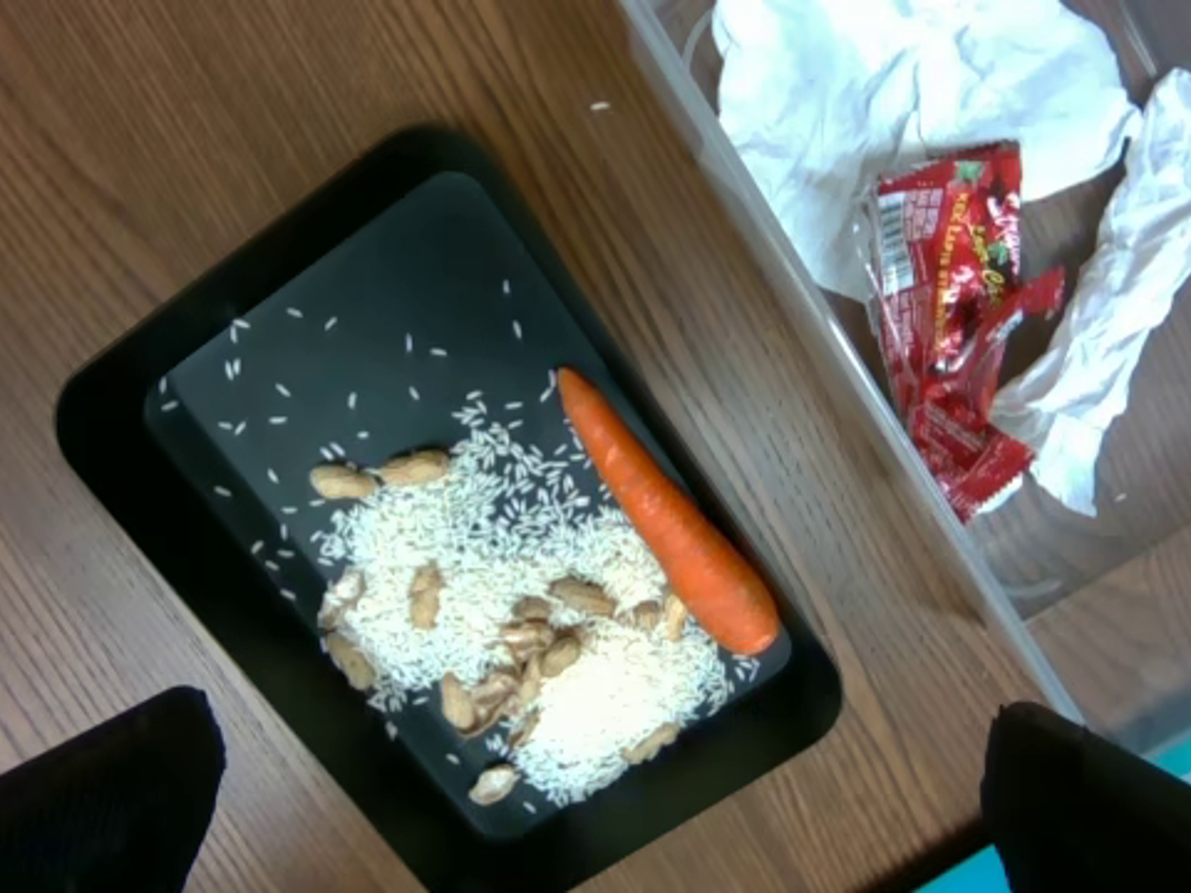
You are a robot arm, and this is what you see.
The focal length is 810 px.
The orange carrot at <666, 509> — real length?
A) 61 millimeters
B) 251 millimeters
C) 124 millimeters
C)

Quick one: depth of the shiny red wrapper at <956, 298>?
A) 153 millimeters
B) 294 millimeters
B)

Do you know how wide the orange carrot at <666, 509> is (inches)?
0.9 inches.

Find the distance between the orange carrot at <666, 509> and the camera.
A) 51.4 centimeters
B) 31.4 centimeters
B)

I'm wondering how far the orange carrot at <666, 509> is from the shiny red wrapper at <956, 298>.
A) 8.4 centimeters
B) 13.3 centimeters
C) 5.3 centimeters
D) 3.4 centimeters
B)

